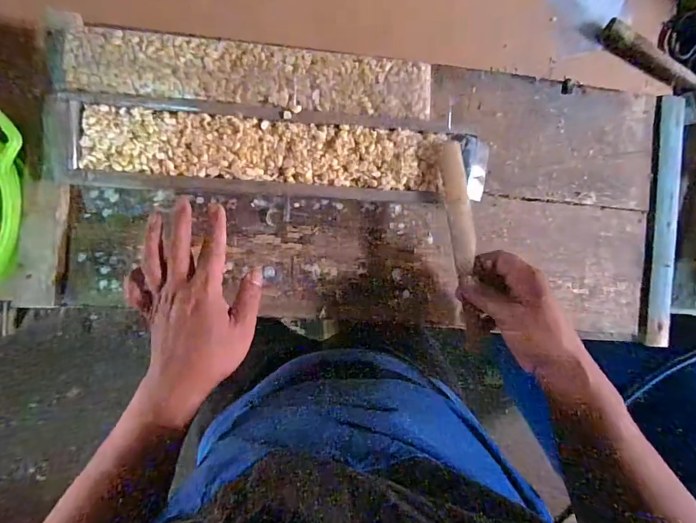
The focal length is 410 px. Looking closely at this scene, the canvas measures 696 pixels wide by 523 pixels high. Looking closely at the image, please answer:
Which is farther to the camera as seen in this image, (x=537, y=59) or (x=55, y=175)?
(x=537, y=59)

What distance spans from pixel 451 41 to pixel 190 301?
48.2 centimetres

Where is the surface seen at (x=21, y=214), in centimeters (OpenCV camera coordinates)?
(-33.0, -4.8, 42.0)

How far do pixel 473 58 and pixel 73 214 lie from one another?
52.5 centimetres

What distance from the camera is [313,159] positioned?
42.9 centimetres

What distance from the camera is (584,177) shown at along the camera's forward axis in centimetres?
50.8

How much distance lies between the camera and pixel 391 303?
483mm

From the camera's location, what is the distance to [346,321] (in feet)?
1.56

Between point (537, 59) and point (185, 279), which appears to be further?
point (537, 59)

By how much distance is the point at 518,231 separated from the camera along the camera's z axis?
1.633ft

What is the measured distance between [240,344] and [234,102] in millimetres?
243

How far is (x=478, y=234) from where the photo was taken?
0.50 m

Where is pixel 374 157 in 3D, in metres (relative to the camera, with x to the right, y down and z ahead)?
(0.028, -0.112, 0.435)

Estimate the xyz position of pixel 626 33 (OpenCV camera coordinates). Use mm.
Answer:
(362, -296, 518)

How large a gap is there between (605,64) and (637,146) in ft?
0.41

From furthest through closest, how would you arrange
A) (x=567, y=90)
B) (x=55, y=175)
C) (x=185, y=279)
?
(x=567, y=90) → (x=55, y=175) → (x=185, y=279)

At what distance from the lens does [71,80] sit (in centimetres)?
40.6

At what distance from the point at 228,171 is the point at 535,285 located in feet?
1.06

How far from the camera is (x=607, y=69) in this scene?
0.54 m

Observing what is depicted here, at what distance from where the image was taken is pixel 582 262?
51.1cm

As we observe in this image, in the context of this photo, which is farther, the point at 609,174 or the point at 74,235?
the point at 609,174

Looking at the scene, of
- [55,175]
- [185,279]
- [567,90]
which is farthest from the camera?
[567,90]

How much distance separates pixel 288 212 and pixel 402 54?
0.30 meters
